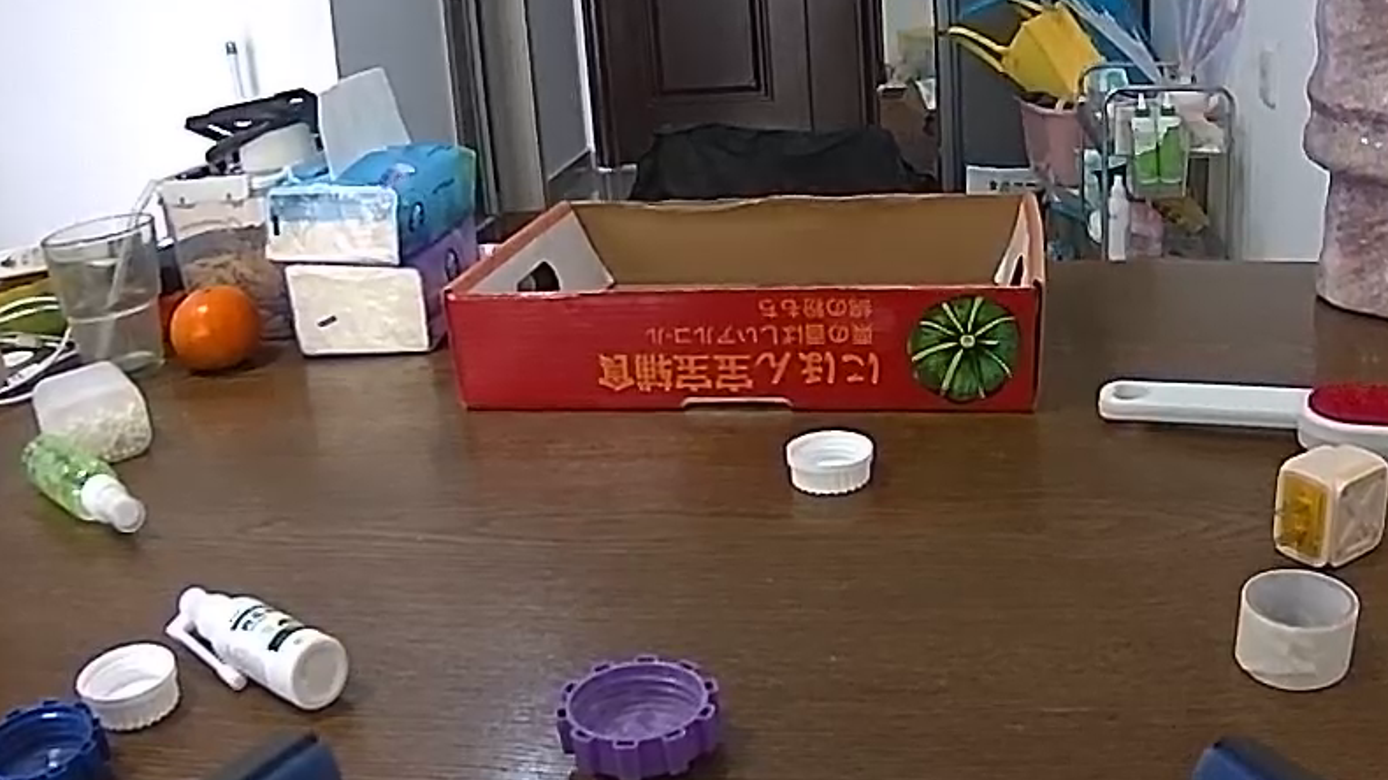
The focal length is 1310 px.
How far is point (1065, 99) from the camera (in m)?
2.747
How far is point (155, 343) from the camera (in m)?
0.858
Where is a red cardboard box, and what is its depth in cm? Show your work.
Pixel: (909, 306)
Edge pixels: (447, 303), (1040, 303)
Span in the image = 1040 - 447 = 593 px
Real span ≈ 32.2 cm
Depth = focal length * real span / span in the image = 1310 * 32.2 / 593 = 71.1 cm
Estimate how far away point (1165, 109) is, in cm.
216.9
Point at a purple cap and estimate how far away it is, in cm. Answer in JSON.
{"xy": [636, 719], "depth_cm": 43.3}
